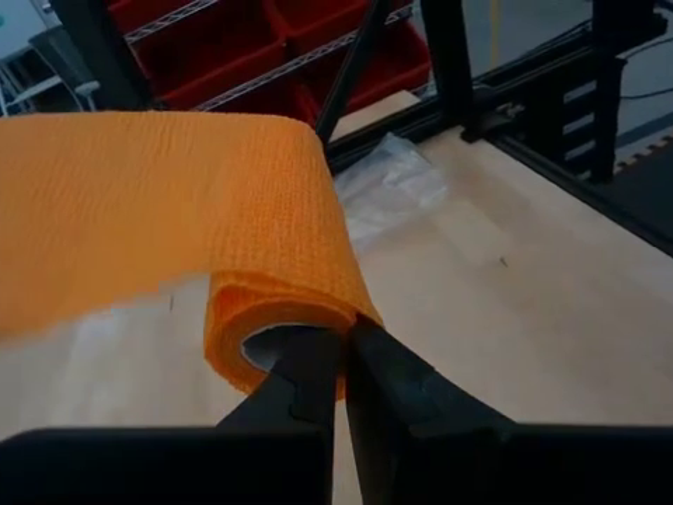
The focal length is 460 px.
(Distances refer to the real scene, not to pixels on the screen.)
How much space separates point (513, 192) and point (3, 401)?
595 mm

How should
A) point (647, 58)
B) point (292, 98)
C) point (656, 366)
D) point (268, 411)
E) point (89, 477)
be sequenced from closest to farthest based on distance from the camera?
point (89, 477) < point (268, 411) < point (656, 366) < point (292, 98) < point (647, 58)

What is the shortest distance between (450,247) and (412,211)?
2.98 inches

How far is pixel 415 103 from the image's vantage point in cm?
69.4

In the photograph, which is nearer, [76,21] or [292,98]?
[76,21]

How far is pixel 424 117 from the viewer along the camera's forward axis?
0.640 meters

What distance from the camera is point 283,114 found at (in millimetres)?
1913

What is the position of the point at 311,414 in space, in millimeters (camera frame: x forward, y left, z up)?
(60, 3, -22)

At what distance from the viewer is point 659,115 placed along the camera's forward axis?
1.798 metres

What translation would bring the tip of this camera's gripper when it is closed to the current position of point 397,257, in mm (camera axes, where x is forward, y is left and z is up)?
(345, -59, 15)

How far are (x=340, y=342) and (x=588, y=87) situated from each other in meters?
0.684

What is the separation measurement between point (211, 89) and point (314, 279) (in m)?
1.794

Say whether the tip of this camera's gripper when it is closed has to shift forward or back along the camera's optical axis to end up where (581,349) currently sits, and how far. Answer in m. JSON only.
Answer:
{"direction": "forward", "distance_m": 0.216}

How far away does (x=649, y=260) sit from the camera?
1.198 feet

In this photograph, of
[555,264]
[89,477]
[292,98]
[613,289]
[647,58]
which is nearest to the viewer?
[89,477]

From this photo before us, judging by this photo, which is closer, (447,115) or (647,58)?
(447,115)

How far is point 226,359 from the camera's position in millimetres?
104

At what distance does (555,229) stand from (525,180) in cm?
8.7

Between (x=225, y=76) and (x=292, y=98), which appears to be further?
(x=292, y=98)

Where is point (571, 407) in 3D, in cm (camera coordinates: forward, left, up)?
(29.7, -14.7, -9.8)

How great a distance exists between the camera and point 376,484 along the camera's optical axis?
75 millimetres

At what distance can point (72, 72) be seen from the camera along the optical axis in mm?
2535

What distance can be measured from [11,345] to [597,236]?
0.672m

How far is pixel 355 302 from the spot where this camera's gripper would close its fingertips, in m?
0.015

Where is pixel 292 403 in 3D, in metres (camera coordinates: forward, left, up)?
(0.063, 0.006, -0.021)

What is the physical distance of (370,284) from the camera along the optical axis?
43.8 centimetres

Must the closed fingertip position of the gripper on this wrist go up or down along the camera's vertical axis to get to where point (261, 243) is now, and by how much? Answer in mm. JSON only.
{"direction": "up", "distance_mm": 22}
